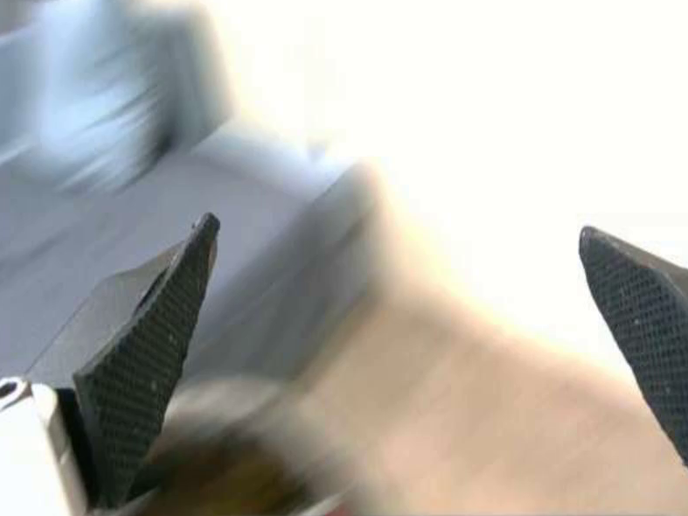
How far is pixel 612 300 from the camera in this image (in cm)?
10.6

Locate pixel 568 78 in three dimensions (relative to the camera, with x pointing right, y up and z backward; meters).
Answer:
(0.362, 0.217, -0.659)

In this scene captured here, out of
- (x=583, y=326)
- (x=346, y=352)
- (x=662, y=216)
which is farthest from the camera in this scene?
(x=346, y=352)

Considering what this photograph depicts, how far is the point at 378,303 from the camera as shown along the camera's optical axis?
112.6 cm

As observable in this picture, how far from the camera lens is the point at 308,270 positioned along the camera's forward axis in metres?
0.907

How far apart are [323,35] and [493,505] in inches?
31.03

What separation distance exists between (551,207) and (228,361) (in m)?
0.623

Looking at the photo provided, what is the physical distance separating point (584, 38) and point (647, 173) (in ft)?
0.616

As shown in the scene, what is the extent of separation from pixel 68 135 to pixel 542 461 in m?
1.348

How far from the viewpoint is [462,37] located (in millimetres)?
747

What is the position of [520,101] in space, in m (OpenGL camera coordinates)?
(0.309, 0.205, -0.724)

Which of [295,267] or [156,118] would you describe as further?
[156,118]

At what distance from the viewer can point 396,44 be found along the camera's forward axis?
840 mm

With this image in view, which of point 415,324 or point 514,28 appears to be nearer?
point 514,28

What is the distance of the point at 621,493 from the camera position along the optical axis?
67.8 cm

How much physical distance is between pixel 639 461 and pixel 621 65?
0.498 m

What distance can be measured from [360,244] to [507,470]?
0.522 metres

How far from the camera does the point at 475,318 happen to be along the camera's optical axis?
3.225 feet

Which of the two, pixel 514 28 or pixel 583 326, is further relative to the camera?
pixel 583 326

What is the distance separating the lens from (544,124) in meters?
0.712

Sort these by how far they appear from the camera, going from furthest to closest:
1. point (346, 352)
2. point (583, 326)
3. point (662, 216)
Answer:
point (346, 352), point (583, 326), point (662, 216)

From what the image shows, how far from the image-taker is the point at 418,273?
41.15 inches

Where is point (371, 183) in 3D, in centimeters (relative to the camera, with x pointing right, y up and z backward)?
(6.9, 13.6, -102.9)
